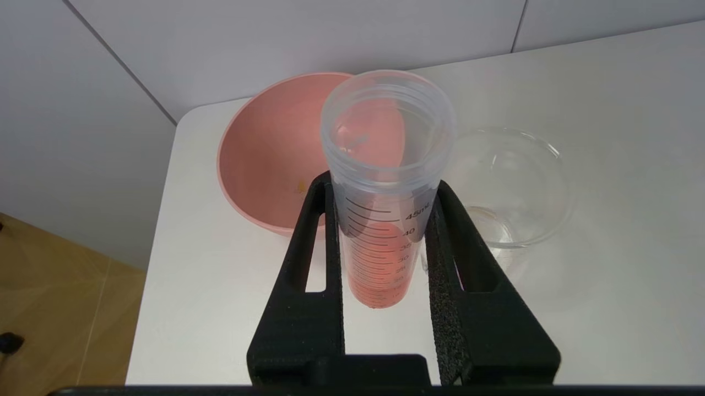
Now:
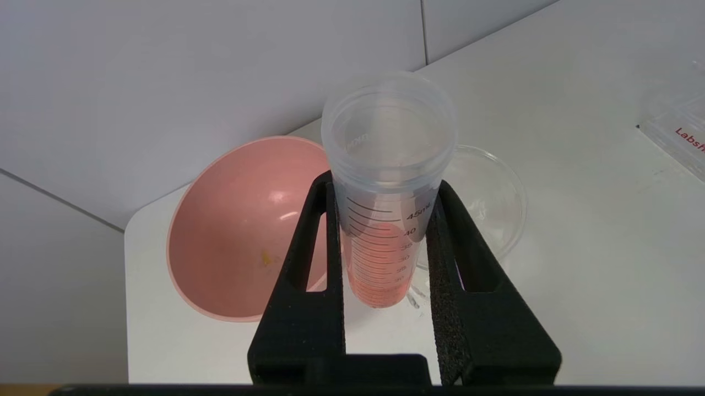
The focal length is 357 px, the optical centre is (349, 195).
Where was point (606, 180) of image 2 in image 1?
[652, 217]
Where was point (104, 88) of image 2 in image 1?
out of view
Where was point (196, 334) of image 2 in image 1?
[219, 234]
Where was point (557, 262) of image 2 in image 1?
[574, 277]
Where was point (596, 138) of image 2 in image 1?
[658, 175]
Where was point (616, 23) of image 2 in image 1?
out of view
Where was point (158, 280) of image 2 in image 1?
[197, 177]
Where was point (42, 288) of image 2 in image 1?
[91, 153]
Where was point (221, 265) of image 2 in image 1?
[259, 180]
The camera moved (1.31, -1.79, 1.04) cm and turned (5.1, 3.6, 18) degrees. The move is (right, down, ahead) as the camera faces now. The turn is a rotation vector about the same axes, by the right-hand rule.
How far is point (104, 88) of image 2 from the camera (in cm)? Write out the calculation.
Same point in image 1: out of view, so can't triangulate
Depth by eye ≈ 28.2 cm
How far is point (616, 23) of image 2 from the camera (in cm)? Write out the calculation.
Same point in image 1: out of view, so can't triangulate
Depth by eye ≈ 35.7 cm
